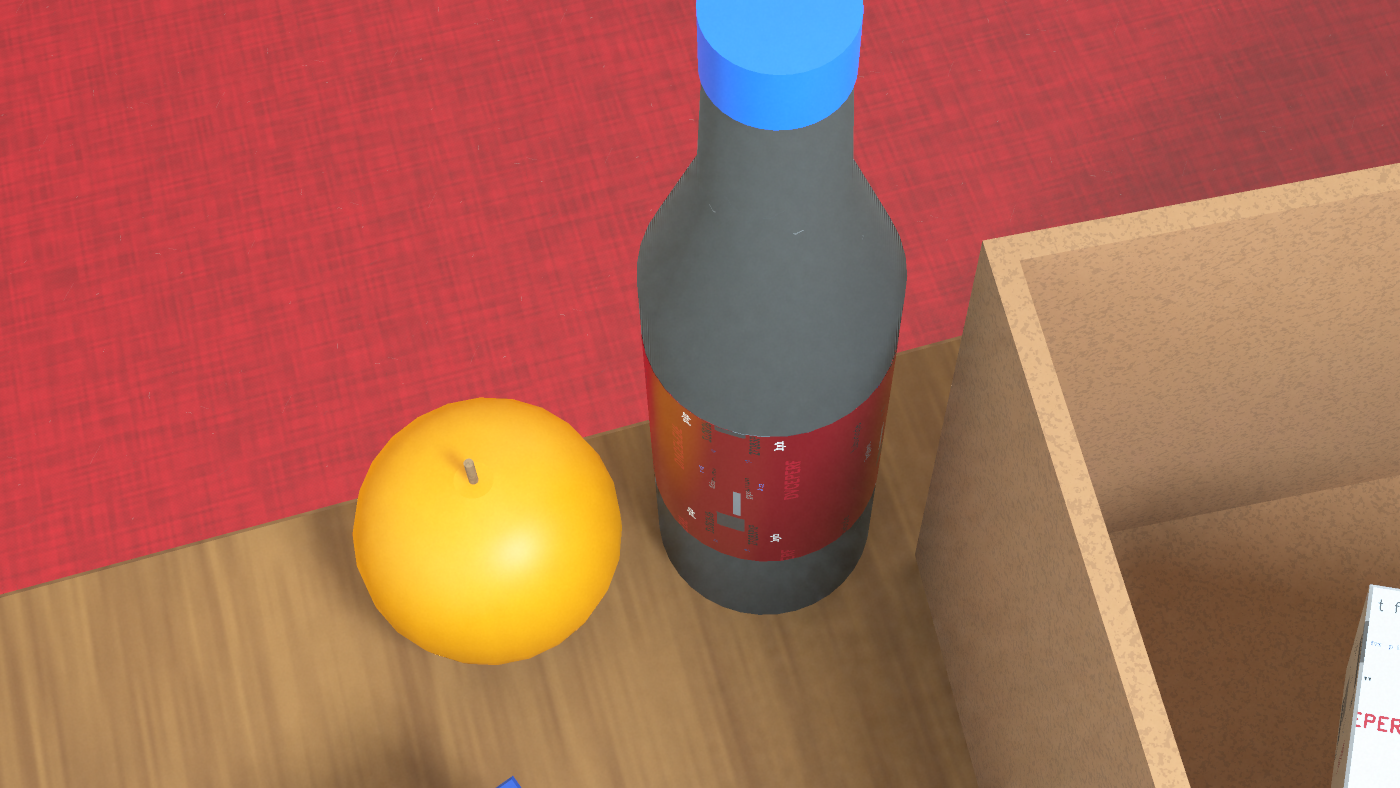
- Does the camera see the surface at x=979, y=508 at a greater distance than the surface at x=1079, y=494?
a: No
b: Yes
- b
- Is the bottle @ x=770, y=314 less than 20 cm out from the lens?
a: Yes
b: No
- b
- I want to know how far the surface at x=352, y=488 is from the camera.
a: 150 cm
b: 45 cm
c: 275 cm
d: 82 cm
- a
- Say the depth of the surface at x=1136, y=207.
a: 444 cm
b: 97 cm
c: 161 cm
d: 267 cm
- c
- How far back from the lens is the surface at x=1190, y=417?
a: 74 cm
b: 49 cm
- b
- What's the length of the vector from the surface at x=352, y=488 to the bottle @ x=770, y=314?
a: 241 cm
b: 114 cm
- b
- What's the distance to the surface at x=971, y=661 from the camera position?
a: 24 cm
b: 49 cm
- b
